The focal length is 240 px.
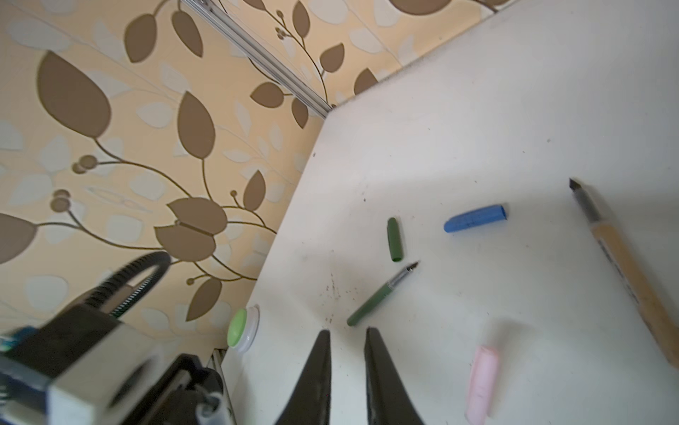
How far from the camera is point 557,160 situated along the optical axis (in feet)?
0.700

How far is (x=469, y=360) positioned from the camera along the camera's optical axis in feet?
0.661

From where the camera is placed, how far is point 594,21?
240mm

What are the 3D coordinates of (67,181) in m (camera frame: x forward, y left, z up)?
(0.476, 0.563, 0.047)

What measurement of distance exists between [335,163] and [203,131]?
1.176ft

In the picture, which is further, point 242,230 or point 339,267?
point 242,230

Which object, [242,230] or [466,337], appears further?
[242,230]

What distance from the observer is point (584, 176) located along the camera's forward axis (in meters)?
0.194

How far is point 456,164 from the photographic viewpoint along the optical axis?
0.968 feet

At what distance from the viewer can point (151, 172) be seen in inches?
21.72

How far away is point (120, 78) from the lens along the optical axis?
1.696 feet

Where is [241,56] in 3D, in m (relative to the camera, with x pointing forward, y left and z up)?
(0.658, 0.297, 0.391)

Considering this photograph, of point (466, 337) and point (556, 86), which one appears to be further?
point (556, 86)

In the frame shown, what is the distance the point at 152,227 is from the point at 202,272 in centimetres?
15.2

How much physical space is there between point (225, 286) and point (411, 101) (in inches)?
24.87

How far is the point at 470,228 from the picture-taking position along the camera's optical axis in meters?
0.248

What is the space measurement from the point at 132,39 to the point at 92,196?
33.3 cm

